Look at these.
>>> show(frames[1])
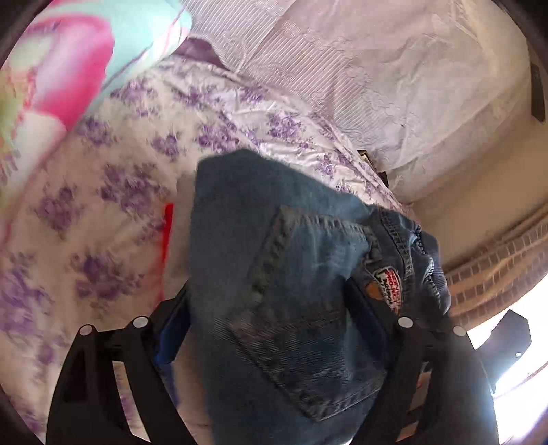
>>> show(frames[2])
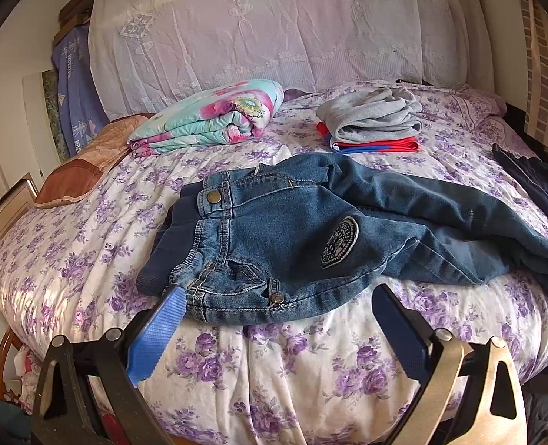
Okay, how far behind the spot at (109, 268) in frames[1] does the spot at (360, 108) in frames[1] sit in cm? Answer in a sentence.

With the spot at (109, 268) in frames[1] set to zero depth, the spot at (360, 108) in frames[1] sits at 23.3 centimeters.

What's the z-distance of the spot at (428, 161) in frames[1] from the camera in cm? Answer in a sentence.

The distance between the lens and the spot at (428, 161) in frames[1] is 45.5 centimeters.

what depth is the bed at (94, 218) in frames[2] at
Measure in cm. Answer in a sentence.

The depth of the bed at (94, 218) in frames[2] is 33.7 centimeters.

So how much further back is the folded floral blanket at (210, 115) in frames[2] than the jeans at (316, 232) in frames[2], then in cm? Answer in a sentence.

The depth offset of the folded floral blanket at (210, 115) in frames[2] relative to the jeans at (316, 232) in frames[2] is 28.3 centimeters.

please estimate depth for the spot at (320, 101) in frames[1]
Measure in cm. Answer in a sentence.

The distance between the lens and the spot at (320, 101) in frames[1] is 36.3 centimeters.

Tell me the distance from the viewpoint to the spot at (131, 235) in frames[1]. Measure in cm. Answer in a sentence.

The depth of the spot at (131, 235) in frames[1] is 15.4 centimeters.

